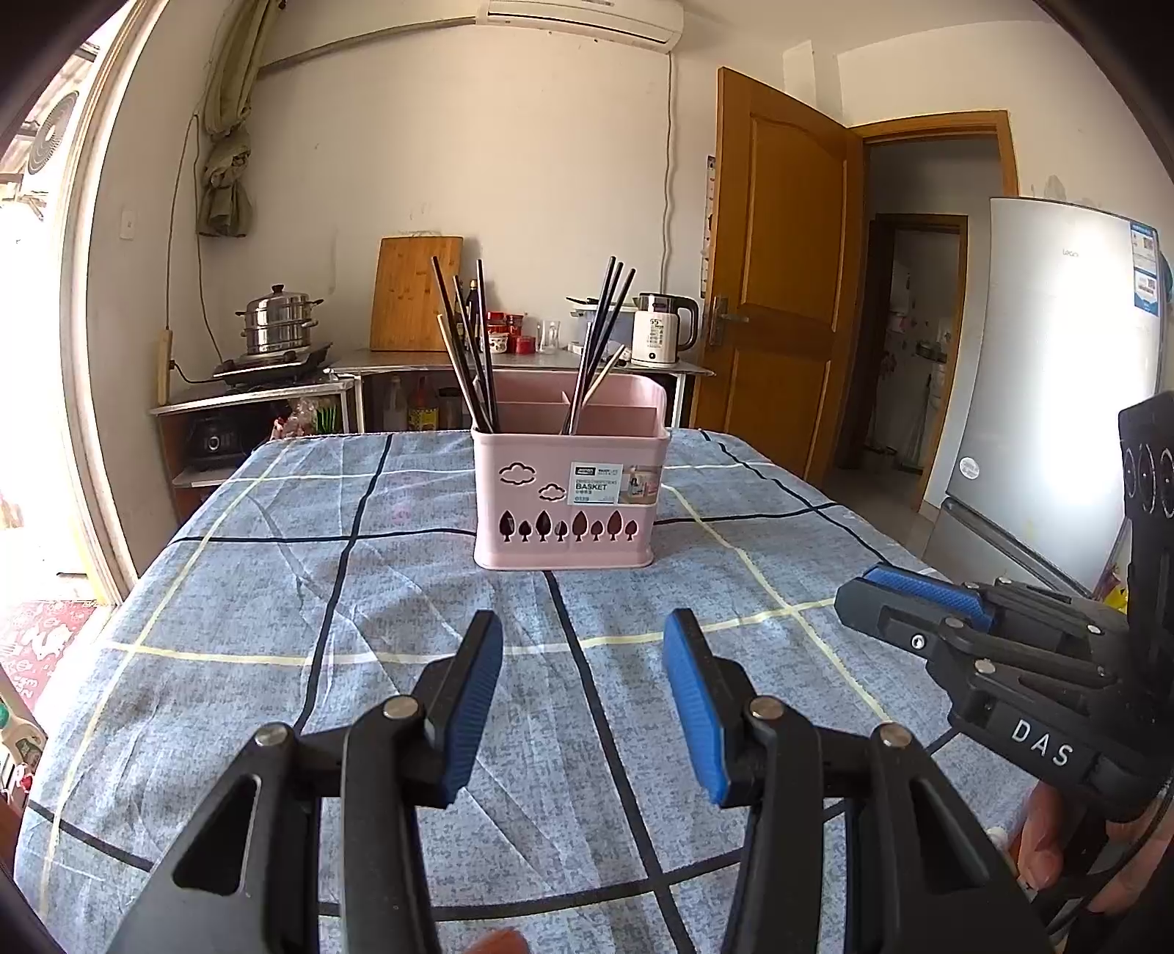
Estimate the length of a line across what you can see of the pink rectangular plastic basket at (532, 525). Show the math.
True size ≈ 13.6 cm
Edge pixels: (475, 470), (660, 470)
Size in pixels = 660 − 475 = 185 px
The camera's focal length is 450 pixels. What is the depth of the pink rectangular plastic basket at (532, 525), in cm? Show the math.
Depth = focal length × true size / size in pixels = 450 × 13.6 / 185 = 33.1 cm
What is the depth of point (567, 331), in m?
1.65
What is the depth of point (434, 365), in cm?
116.1
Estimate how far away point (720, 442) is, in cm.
68.3
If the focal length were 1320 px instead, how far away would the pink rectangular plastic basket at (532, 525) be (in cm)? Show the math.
Depth = focal length × true size / size in pixels = 1320 × 13.6 / 185 = 97.0 cm
